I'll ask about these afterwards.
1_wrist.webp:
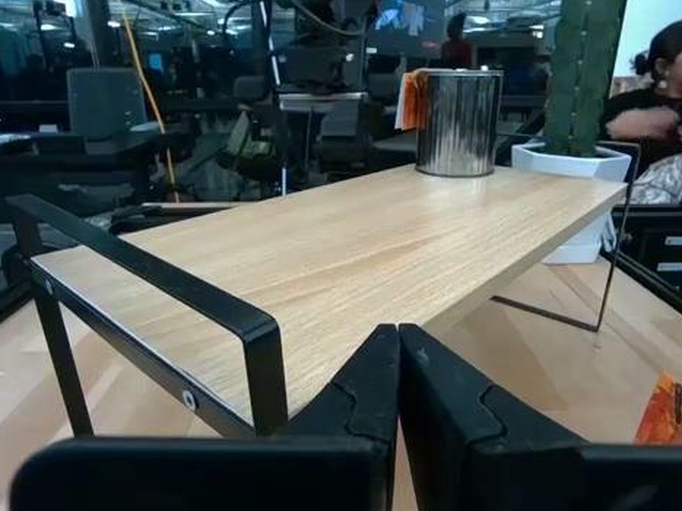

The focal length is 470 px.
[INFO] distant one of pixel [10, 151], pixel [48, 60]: pixel [48, 60]
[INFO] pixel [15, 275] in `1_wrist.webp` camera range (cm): 55.2
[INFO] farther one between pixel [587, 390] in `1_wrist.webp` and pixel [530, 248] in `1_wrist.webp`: pixel [587, 390] in `1_wrist.webp`
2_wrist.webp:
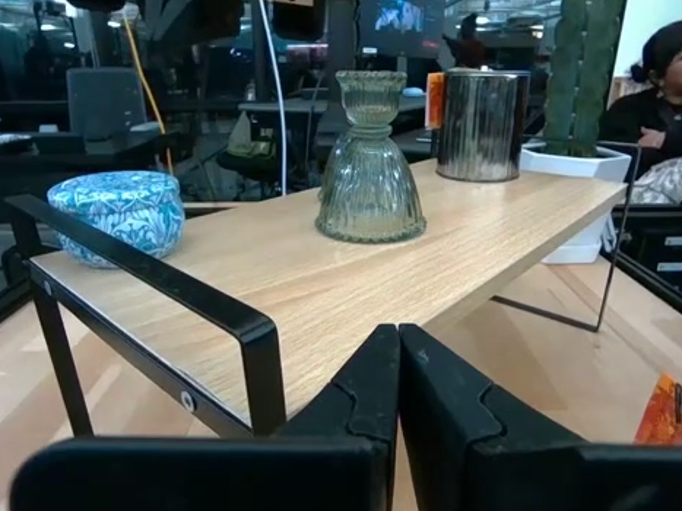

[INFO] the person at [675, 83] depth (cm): 161.9
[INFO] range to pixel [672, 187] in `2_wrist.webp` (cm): 111.4
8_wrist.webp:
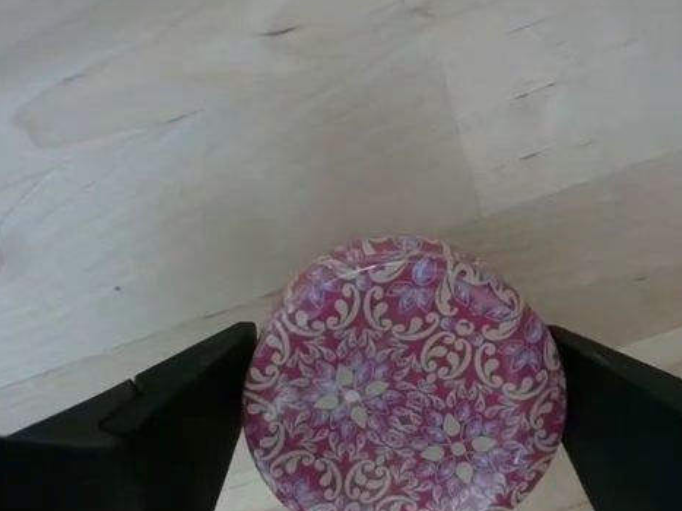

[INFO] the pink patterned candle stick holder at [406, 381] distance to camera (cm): 8.7
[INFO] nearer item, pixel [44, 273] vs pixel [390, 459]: pixel [390, 459]
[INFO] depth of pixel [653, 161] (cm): 11.2
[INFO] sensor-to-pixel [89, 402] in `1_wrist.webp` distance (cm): 35.8
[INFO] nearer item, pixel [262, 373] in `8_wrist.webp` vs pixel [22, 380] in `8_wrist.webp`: pixel [262, 373] in `8_wrist.webp`
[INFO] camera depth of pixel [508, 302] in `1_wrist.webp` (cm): 51.7
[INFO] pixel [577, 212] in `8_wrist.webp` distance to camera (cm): 11.5
